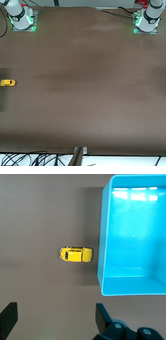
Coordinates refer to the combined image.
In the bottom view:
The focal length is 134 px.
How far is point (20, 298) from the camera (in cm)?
51.9
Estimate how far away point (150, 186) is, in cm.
39.4
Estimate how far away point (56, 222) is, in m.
0.43
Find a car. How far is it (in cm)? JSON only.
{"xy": [75, 254], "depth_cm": 43.5}
